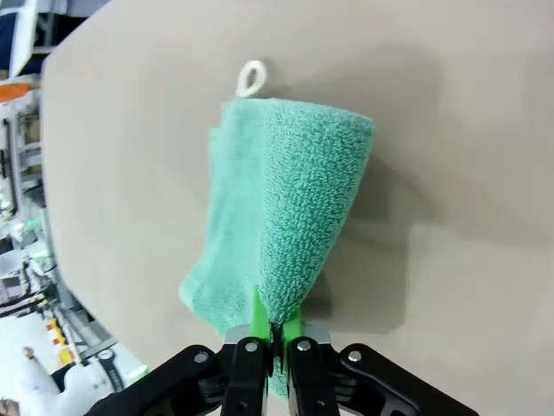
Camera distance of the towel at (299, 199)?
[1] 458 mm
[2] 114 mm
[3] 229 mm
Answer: 2
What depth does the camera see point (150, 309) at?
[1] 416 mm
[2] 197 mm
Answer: 1
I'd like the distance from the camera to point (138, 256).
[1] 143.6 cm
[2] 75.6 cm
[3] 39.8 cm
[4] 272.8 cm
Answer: 3
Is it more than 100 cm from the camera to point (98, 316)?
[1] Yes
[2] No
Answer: 2
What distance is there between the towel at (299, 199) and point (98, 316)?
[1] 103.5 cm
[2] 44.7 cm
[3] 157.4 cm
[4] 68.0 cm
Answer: 4
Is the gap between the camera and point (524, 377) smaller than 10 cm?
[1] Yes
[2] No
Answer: 2
